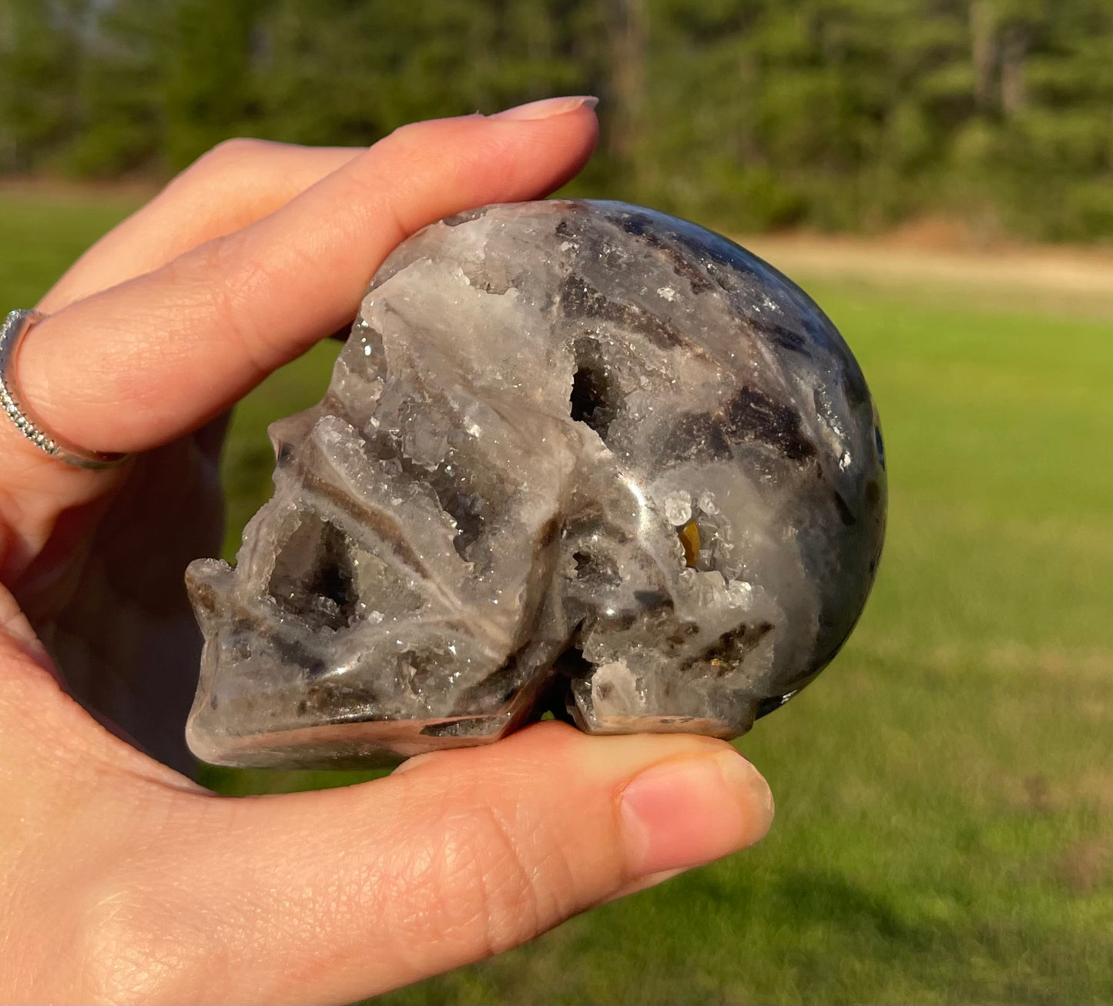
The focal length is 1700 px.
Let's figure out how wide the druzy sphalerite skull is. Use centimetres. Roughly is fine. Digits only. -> 6
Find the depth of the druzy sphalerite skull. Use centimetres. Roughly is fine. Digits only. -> 18
